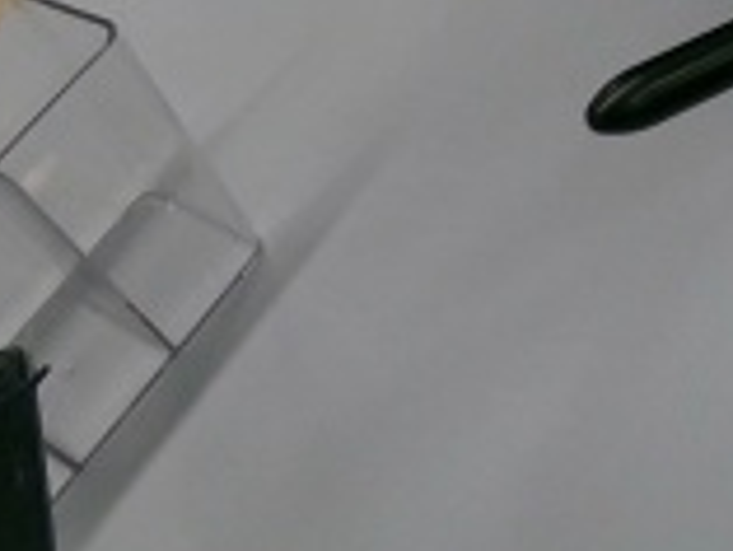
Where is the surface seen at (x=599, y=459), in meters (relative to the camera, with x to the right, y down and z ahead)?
(0.054, 0.042, 0.230)

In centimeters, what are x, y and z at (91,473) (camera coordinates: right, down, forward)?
(-7.5, 5.5, 27.7)

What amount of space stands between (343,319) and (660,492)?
0.098 meters

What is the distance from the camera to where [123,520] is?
26.5 centimetres

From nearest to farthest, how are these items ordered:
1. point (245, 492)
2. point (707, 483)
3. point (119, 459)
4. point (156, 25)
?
point (707, 483) < point (245, 492) < point (119, 459) < point (156, 25)

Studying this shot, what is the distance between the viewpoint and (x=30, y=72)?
28.1 cm

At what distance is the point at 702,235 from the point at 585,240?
1.16 inches

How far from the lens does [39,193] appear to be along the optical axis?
236mm

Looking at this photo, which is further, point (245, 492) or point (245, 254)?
point (245, 254)

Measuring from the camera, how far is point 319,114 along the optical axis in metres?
0.328

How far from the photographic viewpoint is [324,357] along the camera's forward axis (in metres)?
0.272

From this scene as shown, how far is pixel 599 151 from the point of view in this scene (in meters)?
0.281

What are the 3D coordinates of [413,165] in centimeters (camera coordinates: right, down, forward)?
(1.4, -3.2, 30.1)

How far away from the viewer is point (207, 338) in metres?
0.291

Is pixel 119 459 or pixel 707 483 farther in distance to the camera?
pixel 119 459

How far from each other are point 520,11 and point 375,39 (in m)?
0.049

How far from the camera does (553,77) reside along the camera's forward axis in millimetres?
302

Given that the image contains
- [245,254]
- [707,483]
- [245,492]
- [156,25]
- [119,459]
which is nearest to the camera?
[707,483]

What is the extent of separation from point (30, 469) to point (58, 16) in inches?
7.36

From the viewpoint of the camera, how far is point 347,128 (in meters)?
0.320

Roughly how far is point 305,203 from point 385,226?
0.097 ft

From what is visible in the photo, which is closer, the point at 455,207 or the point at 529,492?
the point at 529,492

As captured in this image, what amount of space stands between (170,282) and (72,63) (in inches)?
2.44
